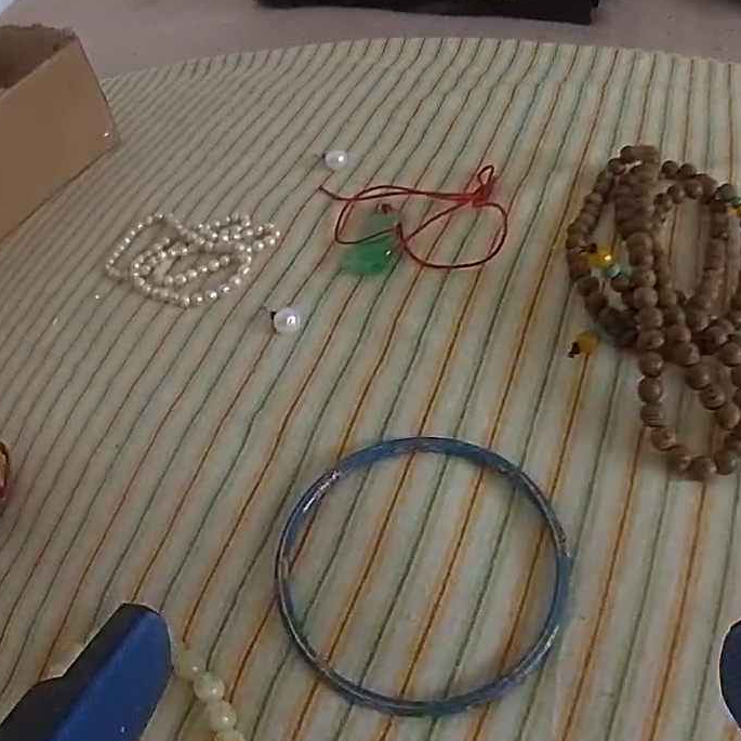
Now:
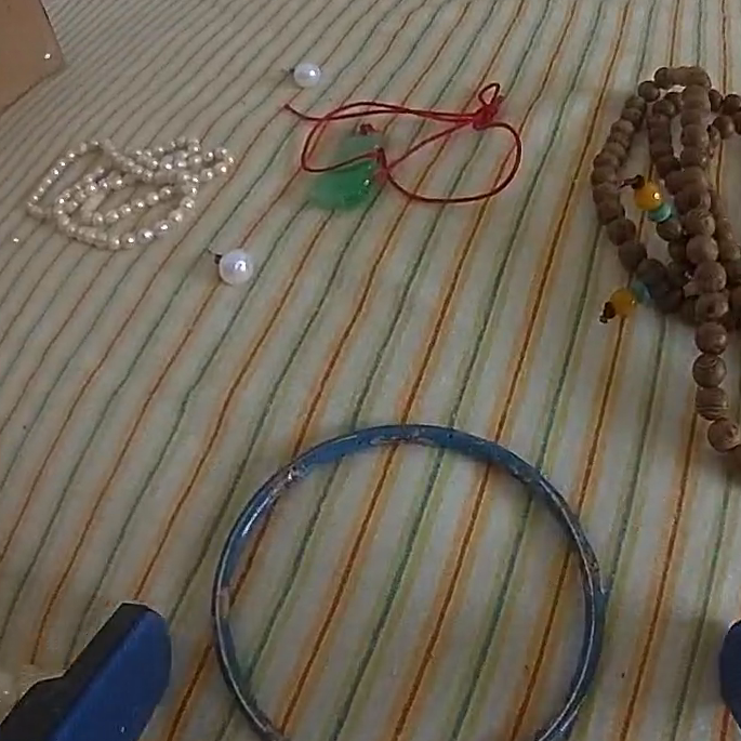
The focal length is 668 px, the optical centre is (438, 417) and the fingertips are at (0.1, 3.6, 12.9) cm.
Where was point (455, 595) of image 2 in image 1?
[457, 560]
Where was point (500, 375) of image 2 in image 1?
[492, 399]
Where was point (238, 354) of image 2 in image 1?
[291, 388]
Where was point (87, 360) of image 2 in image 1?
[167, 394]
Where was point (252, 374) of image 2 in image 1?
[302, 404]
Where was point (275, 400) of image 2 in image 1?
[320, 423]
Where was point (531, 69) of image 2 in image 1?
[521, 150]
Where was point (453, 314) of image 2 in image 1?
[456, 355]
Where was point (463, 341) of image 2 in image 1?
[464, 375]
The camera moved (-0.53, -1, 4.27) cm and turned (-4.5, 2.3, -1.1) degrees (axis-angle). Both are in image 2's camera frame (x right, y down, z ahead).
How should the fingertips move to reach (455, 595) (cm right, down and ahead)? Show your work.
In image 1: (457, 560)
Lens distortion: small
Without the rotation = (457, 560) rotated by (4.5, -2.3, 1.1) degrees = (428, 506)
Shift in y = 506 − 595 = -89 px
Pixels from centre = 506 − 417 = 89 px
Depth = (focal length × move down − pixels from centre × move ahead) / shift = (668 × (-1) − 89 × 4.27) / (-89) = (-668 − 380.03) / (-89) = -1048.03 / (-89) = 11.8 cm
Right of the camera = (x − centre x) × depth / focal length = (455 − 438) × 11.8 / 668 = 0.3 cm
Down from the camera = (y − centre y) × depth / focal length = (595 − 417) × 11.8 / 668 = 3.1 cm
From the fingertips = (right, down, depth) − fingertips = (0.3, 3.1, 11.8) − (0.1, 3.6, 12.9) = (0.2, -0.5, -1.1) cm
Would the fingertips close on that exact spot? yes
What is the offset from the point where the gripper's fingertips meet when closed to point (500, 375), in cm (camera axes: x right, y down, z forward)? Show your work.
In image 1: (492, 399)
Lens distortion: small
Without the rotation = (492, 399) rotated by (4.5, -2.3, 1.1) degrees = (466, 347)
Shift in x = 466 − 500 = -34 px
Pixels from centre = 466 − 438 = 28 px
Depth = (focal length × move right − pixels from centre × move ahead) / shift = (668 × (-0.53) − 28 × 4.27) / (-34) = (-354.04 − 119.56) / (-34) = -473.6 / (-34) = 13.9 cm
Right of the camera = (x − centre x) × depth / focal length = (500 − 438) × 13.9 / 668 = 1.3 cm
Down from the camera = (y − centre y) × depth / focal length = (375 − 417) × 13.9 / 668 = -0.9 cm
From the fingertips = (right, down, depth) − fingertips = (1.3, -0.9, 13.9) − (0.1, 3.6, 12.9) = (1.2, -4.5, 1.0) cm
Would the fingertips close on that exact spot? no
